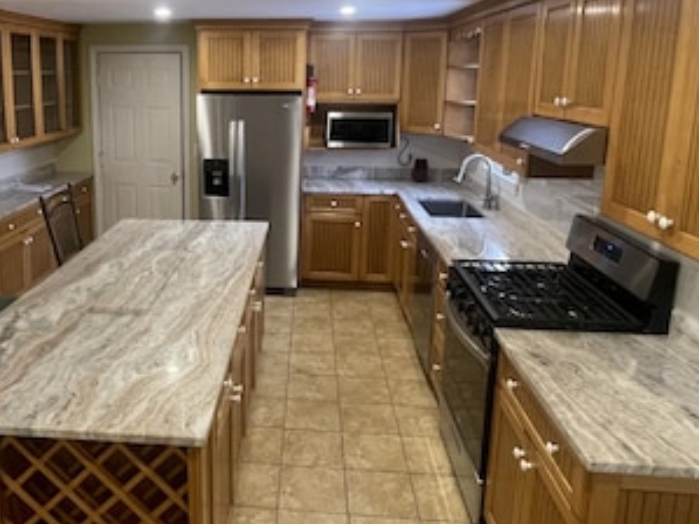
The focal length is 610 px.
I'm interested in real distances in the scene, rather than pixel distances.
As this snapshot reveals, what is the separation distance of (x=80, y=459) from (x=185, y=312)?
749 millimetres

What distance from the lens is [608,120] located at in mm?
2355

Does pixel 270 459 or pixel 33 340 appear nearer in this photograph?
pixel 33 340

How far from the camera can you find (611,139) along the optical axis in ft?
7.62

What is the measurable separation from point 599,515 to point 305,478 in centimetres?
143

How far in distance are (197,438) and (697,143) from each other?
1575mm

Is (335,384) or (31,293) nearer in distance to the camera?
(31,293)

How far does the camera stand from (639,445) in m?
1.76

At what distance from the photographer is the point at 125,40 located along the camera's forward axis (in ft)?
16.4

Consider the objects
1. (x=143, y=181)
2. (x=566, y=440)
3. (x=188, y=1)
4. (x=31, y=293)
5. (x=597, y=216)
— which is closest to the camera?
(x=566, y=440)

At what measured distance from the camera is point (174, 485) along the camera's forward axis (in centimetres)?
175

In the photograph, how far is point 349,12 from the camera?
4.21 m

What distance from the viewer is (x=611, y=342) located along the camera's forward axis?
2.36 metres

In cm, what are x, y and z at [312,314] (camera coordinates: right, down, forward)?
(-32, 36, 460)

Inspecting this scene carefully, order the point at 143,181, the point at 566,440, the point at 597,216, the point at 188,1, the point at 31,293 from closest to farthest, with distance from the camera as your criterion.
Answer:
the point at 566,440 → the point at 31,293 → the point at 597,216 → the point at 188,1 → the point at 143,181

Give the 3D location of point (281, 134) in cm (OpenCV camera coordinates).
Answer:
(-54, -99, 454)

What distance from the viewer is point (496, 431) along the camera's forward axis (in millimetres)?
2435

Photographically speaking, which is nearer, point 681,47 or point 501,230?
point 681,47

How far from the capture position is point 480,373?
2.49 m

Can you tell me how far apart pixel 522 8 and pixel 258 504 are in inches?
107

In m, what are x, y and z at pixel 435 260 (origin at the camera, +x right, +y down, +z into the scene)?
(0.43, -0.03, 3.45)

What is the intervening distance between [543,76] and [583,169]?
1.55ft

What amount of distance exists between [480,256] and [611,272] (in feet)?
2.43
